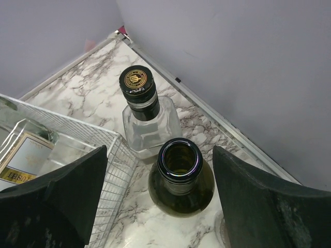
What's the along-axis gap between the gripper tips and the black cap at (137, 84)?
[a] 2 centimetres
[b] 5 centimetres
b
Would you say the black cap at (137, 84) is left or right of the gripper?
[a] left
[b] right
a
